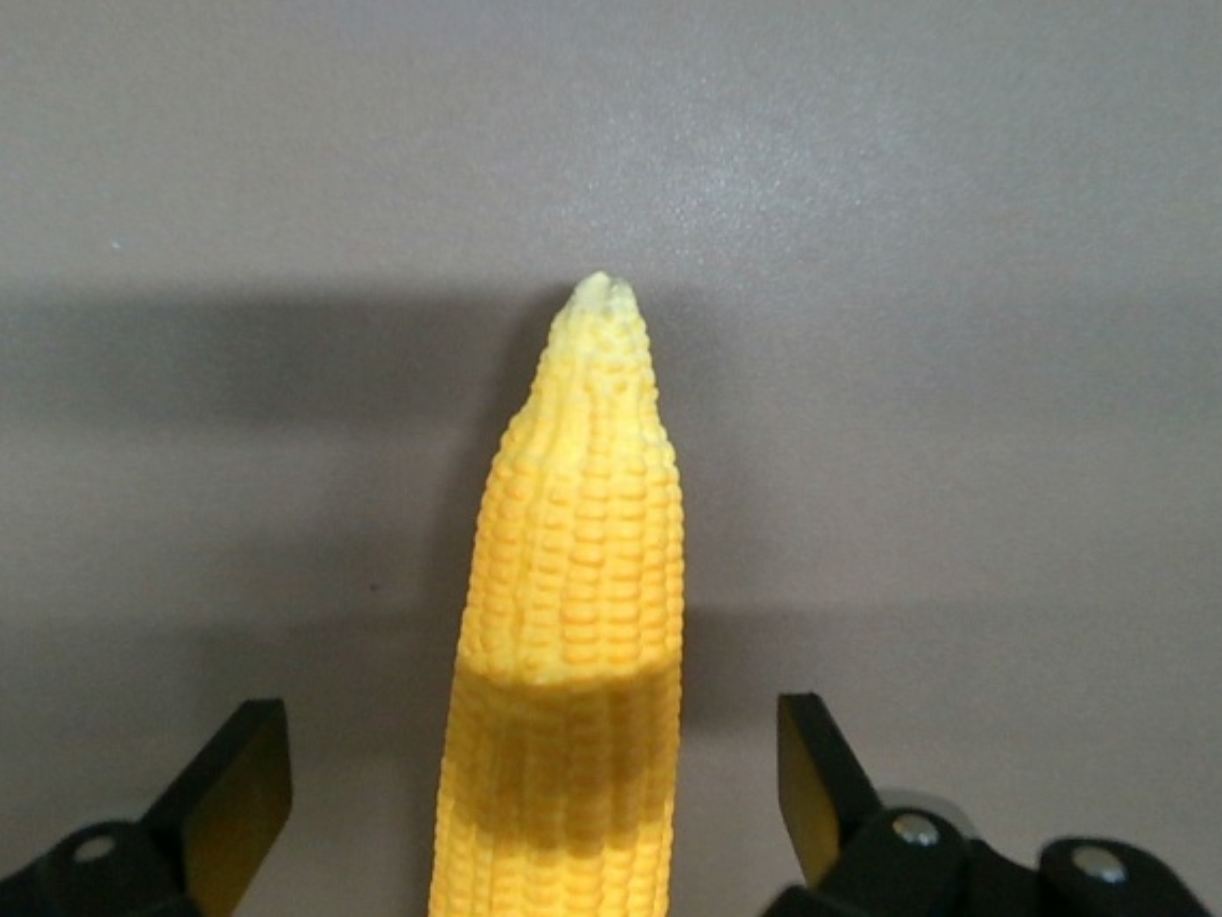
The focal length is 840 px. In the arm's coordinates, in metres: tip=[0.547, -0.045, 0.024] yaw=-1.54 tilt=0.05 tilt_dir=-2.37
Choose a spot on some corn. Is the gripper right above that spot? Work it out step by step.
Corn: at (564, 724)
Going straight down, the gripper lands at: (535, 706)
Gap right in the image: about 0.005 m
Gap up in the image: about 0.006 m (as if seen from straight overhead; perspective puts the point's pixel below the landing spot)
Image right, in the arm's axes = (cos(yaw), sin(yaw)) = (cos(-1.54), sin(-1.54)) = (0.031, -1.000)
Image up, in the arm's axes = (-sin(yaw), cos(yaw)) = (1.000, 0.031)
Move = gap right * image right + gap up * image up = 0.005 * (0.031, -1.000) + 0.006 * (1.000, 0.031) = (0.006, -0.005) m
Goal = tip + move = (0.547, -0.045) + (0.006, -0.005) = (0.553, -0.050) m
Distance to move = sqrt(0.006^2 + (-0.005)^2) = 0.008 m
Lined up (within 0.02 m)? 0.008 < 0.02, so yes
